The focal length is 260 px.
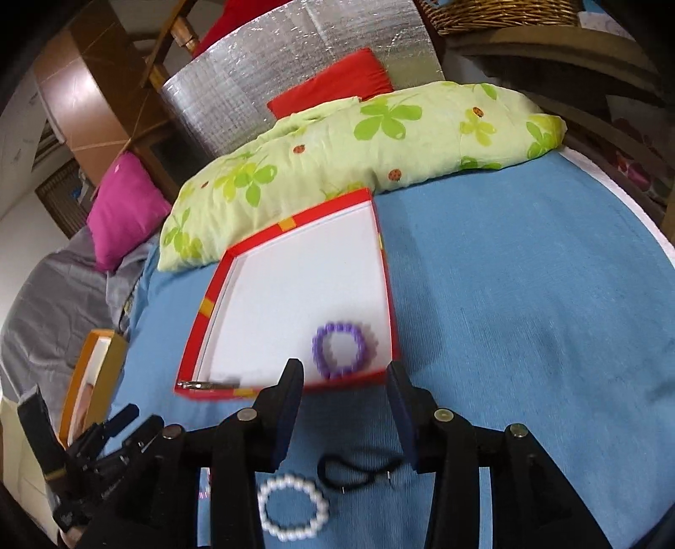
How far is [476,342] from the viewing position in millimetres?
185

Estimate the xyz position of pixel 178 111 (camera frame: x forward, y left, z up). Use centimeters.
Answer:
(68.5, 66.1, 75.4)

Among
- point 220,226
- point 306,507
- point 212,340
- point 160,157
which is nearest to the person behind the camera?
point 306,507

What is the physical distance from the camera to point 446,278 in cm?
23.5

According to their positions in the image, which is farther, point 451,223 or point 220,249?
point 220,249

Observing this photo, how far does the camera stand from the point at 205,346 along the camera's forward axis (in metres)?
0.320

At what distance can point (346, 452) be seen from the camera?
17.3 cm

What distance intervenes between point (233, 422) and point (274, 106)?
984 mm

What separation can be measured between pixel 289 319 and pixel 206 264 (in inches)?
12.15

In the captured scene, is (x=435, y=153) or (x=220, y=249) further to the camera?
(x=220, y=249)

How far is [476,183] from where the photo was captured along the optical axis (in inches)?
11.96

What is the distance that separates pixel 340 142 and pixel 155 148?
2.938 ft

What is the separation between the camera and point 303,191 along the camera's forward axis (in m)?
0.362

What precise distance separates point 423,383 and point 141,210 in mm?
918

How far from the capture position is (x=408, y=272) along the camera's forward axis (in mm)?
258

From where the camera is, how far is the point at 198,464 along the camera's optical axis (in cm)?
6.2

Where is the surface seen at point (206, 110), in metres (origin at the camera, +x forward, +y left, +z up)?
(0.713, 0.528, 0.732)

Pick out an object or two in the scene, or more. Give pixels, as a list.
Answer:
- black hair tie [359, 469]
- white bracelet [292, 510]
- purple bracelet [343, 349]
